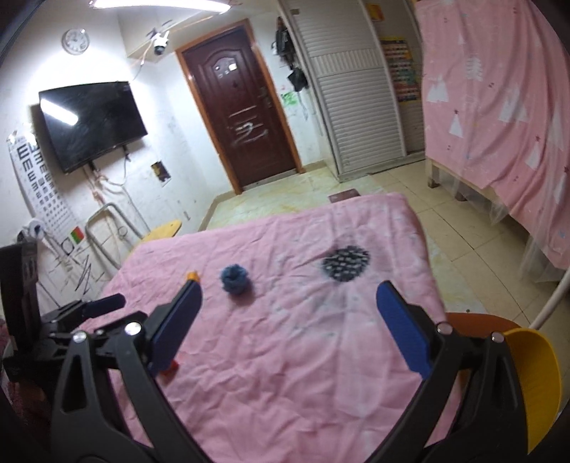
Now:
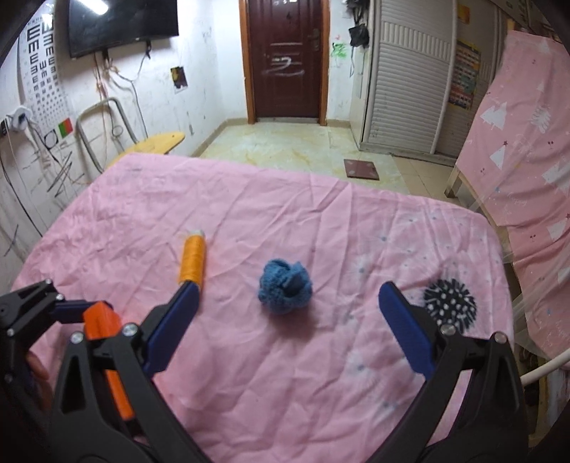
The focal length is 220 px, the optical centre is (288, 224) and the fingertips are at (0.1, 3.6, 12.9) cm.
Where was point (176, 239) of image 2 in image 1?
[182, 279]
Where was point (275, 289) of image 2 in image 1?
[225, 278]
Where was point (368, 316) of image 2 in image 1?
[284, 283]
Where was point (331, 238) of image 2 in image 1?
[263, 251]
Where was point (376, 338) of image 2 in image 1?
[288, 292]
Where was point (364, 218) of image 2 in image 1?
[285, 233]
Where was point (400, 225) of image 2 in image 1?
[309, 228]
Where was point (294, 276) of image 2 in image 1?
[233, 270]
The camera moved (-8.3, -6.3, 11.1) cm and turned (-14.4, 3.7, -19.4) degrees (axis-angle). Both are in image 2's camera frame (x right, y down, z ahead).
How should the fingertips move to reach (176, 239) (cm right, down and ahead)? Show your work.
Match in image 1: (182, 279)
Lens distortion: large, but it has little effect on this depth
Without the rotation = (182, 279) rotated by (14.4, -3.7, 19.4) degrees = (162, 183)
Disparity in y = 183 − 239 = -56 px
Pixels from centre = 183 − 224 = -41 px
Depth = (focal length × move down − pixels from centre × move ahead) ÷ disparity = (220 × (-6.3) − (-41) × 11.1) ÷ (-56) = (-1386 − (-455.1)) ÷ (-56) = -930.9 ÷ (-56) = 16.6 cm
Right of the camera ≈ -9.3 cm
Down from the camera ≈ 1.2 cm
Offset = (right, down, depth) − fingertips = (-9.3, 1.2, 16.6) − (0.1, 3.6, 12.9) = (-9.4, -2.4, 3.7) cm
Would the fingertips close on that exact spot? no
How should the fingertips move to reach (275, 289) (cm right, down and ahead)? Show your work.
Match in image 1: (225, 278)
Lens distortion: small
Without the rotation = (225, 278) rotated by (14.4, -3.7, 19.4) degrees = (205, 197)
Disparity in y = 197 − 289 = -92 px
Pixels from centre = 197 − 224 = -27 px
Depth = (focal length × move down − pixels from centre × move ahead) ÷ disparity = (220 × (-6.3) − (-27) × 11.1) ÷ (-92) = (-1386 − (-299.7)) ÷ (-92) = -1086.3 ÷ (-92) = 11.8 cm
Right of the camera = (x − centre x) × depth ÷ focal length = (275 − 288) × 11.8 ÷ 220 = -0.7 cm
Down from the camera = (y − centre y) × depth ÷ focal length = (289 − 224) × 11.8 ÷ 220 = 3.5 cm
Offset = (right, down, depth) − fingertips = (-0.7, 3.5, 11.8) − (0.1, 3.6, 12.9) = (-0.8, -0.1, -1.1) cm
Would the fingertips close on that exact spot? yes
